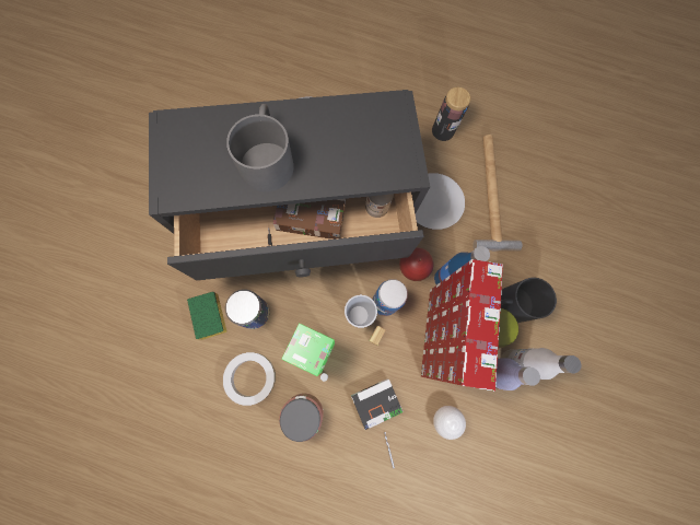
**Question:** I need the actual distance from the mug seen at <528, 299> to the sponge seen at <207, 315>, not the on-screen one.
**Answer:** 0.745m

**Question:** I want to know how far the jar seen at <301, 417> is from the spot at <357, 405>.
**Answer:** 0.131m

**Question:** Estimate how far from the lens the sponge seen at <207, 315> is.
**Answer:** 0.856m

**Question:** which of the mug seen at <528, 299> and the jar seen at <301, 417> does the camera see from farther away
**Answer:** the mug

**Question:** What's the straight distance from the spot at <568, 13> over to the box seen at <308, 350>?
**Answer:** 1.228m

**Question:** For this photo, is the spot at <415, 353> or the box seen at <308, 350> closer to the camera?
**Answer:** the box seen at <308, 350>

**Question:** Which object, the spot at <286, 14> or the spot at <312, 383>, has more distance to the camera?
**Answer:** the spot at <286, 14>

**Question:** How far is the spot at <357, 405> from me, looking through this camera?
**Answer:** 0.826m

